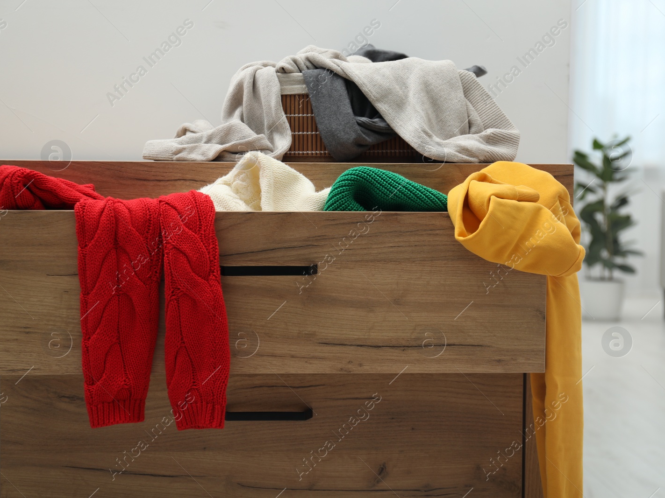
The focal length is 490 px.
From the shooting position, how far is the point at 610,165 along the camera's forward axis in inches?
93.6

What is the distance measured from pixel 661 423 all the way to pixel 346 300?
3.87 ft

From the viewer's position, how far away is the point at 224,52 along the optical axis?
1.23m

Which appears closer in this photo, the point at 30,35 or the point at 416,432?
the point at 416,432

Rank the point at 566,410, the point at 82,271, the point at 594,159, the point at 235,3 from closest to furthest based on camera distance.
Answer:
the point at 82,271 → the point at 566,410 → the point at 235,3 → the point at 594,159

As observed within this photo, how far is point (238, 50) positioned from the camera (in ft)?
4.04

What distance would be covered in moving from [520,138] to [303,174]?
64 cm

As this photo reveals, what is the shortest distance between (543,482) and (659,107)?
8.44ft

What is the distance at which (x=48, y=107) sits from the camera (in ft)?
4.07

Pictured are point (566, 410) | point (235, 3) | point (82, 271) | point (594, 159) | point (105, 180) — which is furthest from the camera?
point (594, 159)

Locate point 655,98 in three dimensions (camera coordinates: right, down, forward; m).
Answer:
(1.72, -0.80, 2.57)

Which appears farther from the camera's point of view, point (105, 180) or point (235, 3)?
point (235, 3)

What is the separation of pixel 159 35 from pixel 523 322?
1105mm

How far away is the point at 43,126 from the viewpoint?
4.07 ft

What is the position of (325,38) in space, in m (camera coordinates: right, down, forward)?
(-0.02, -0.53, 1.23)

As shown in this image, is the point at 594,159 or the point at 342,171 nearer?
the point at 342,171

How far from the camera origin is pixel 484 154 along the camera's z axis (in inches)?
34.5

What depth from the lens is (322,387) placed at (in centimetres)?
81

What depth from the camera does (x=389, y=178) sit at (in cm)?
70

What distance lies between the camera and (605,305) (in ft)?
7.55

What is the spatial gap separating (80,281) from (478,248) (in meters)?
0.49

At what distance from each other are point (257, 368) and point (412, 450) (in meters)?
0.35

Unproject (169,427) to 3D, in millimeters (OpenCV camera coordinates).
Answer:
(-274, 301, 821)
